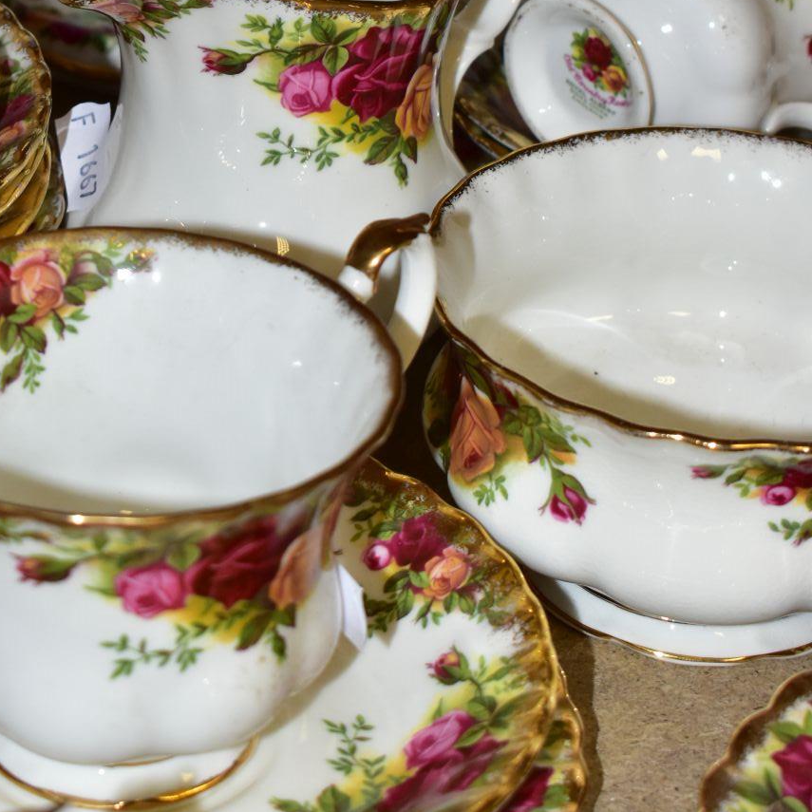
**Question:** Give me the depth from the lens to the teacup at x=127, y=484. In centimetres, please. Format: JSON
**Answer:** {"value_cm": 54.9}

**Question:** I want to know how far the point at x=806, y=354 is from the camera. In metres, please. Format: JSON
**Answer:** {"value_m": 0.615}

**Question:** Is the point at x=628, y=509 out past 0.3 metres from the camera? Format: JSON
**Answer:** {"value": true}

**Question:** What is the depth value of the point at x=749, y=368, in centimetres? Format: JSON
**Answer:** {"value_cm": 61.4}

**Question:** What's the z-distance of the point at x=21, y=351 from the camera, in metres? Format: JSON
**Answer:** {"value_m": 0.542}

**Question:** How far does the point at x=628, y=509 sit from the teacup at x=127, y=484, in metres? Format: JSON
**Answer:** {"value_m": 0.094}

